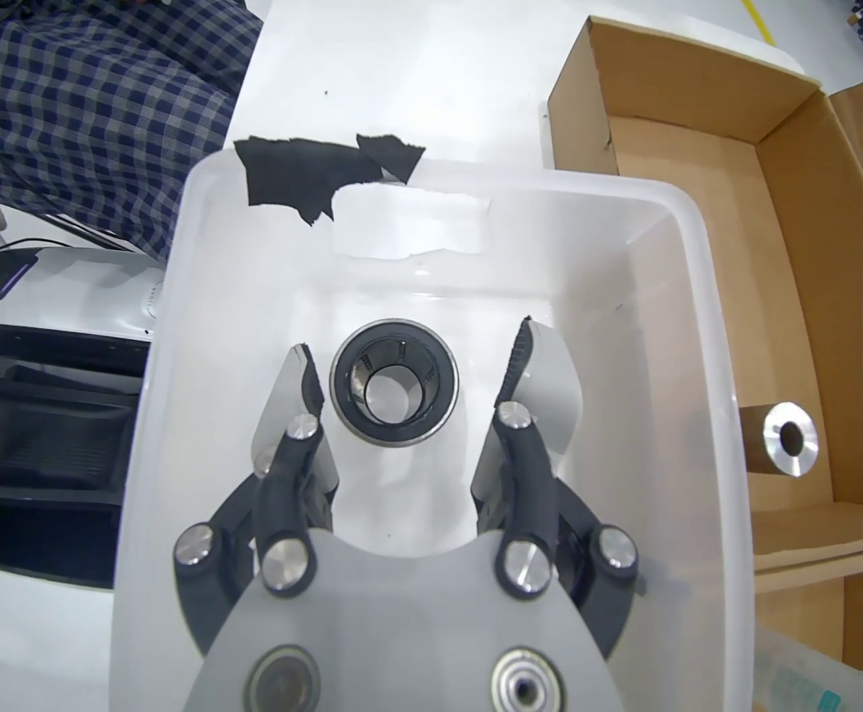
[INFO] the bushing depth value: 123 millimeters
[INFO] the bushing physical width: 49 millimeters
